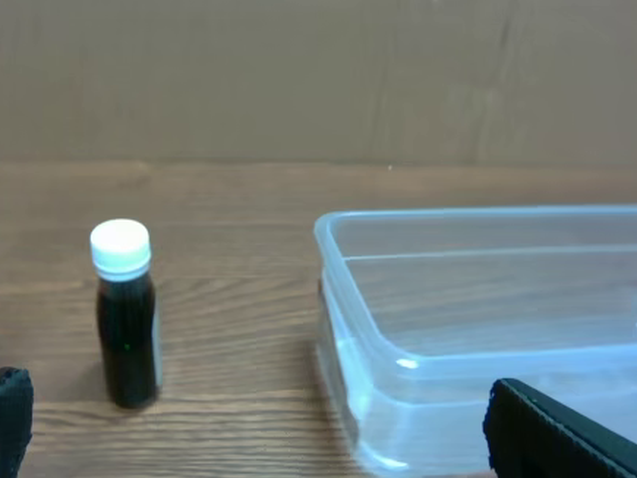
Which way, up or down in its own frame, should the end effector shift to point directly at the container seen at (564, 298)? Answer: It's down.
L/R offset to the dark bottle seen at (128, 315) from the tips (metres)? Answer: 0.069 m to the left, roughly.
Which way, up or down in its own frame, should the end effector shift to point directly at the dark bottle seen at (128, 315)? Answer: It's down in the gripper's frame.
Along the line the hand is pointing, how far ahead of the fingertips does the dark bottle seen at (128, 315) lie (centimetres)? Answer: 13.7 cm more.
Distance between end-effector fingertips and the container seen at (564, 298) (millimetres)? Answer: 355 mm in a straight line.
